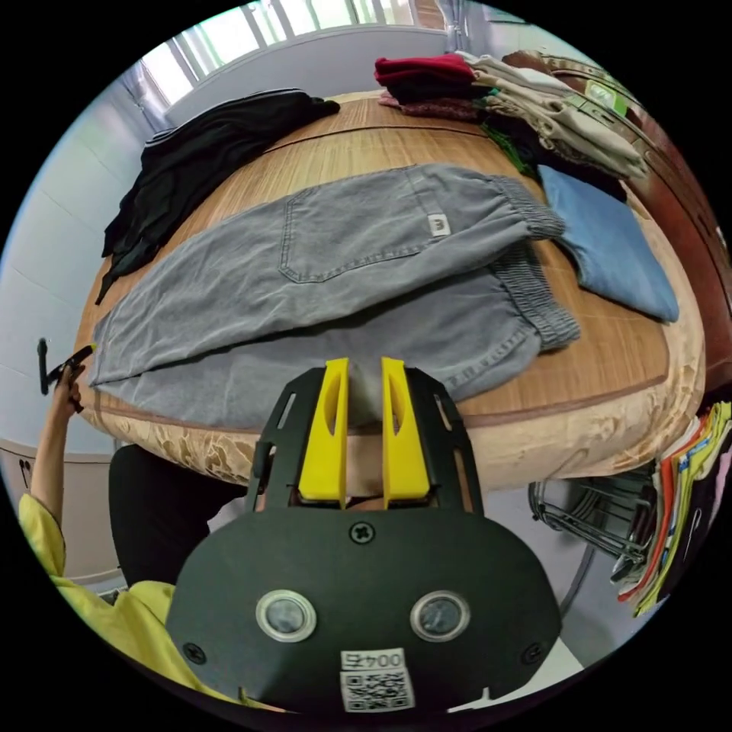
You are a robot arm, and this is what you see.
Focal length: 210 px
Q: Looking at this photo, what's the depth of point (543, 303)?
A: 0.315m
B: 0.144m
A: B
Q: Is it the case that point (326, 313) lies farther from the camera than point (495, 374)?
A: Yes
B: No
A: A
Q: Depth check: is point (397, 316) in front of point (229, 304) from the camera's point of view?
A: Yes
B: No
A: A
Q: What is the distance between point (399, 271) and point (543, 303), measured point to point?
A: 0.136m
B: 0.067m
A: A
Q: Distance from point (326, 313) to point (397, 316)?
A: 0.084m
B: 0.060m
C: 0.117m
D: 0.043m
A: B
Q: What's the distance from my viewpoint to point (399, 271)?
A: 0.165m
B: 0.089m
C: 0.304m
D: 0.048m
A: A
Q: Distance of point (375, 342) from camera < 0.1m?
A: Yes
B: No
A: B
